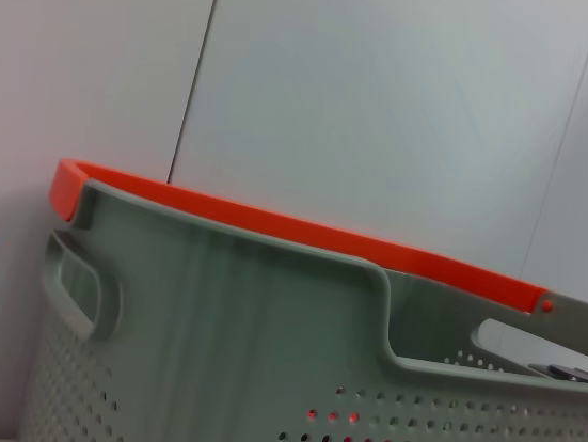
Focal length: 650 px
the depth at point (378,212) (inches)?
Roughly 23 inches.
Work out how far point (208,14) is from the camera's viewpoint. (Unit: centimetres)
Roughly 48 centimetres.
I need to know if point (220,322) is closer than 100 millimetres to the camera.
No.
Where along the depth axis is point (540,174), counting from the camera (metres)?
Roughly 0.68 metres.
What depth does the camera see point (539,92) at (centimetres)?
Roughly 65 centimetres.
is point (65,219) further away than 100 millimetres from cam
Yes.
